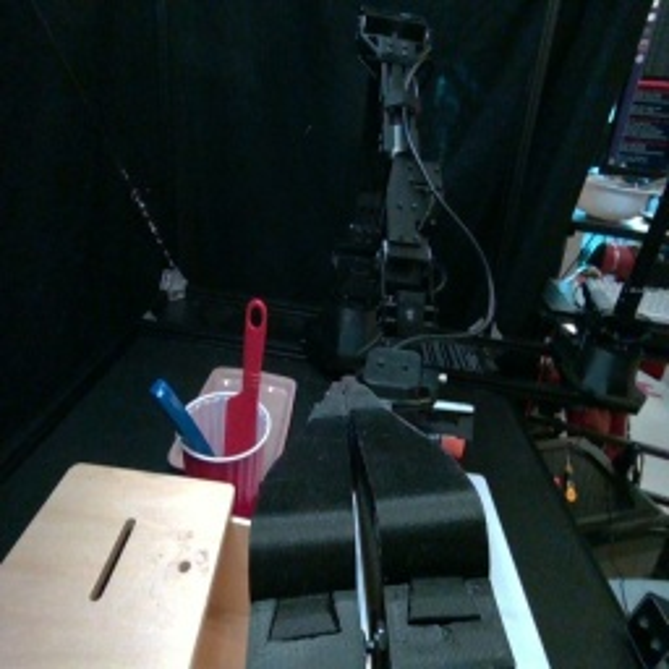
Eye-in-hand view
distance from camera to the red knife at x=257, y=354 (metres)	0.43
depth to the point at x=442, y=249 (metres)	0.87
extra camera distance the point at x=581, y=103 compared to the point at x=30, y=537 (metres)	0.49
